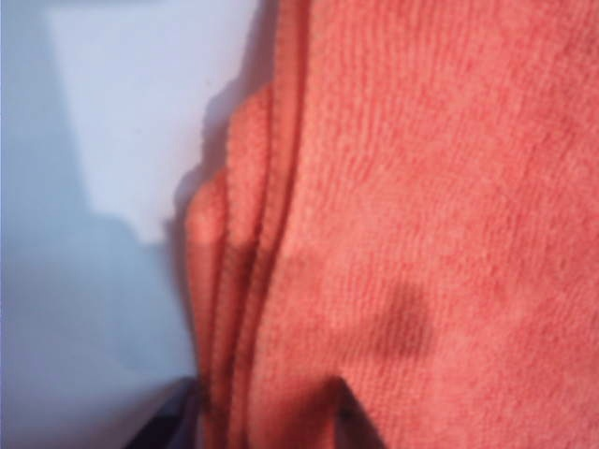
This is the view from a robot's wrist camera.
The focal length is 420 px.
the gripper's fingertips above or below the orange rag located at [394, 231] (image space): below
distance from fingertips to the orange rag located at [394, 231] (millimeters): 47
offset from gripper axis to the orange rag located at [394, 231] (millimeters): right 29, up 31
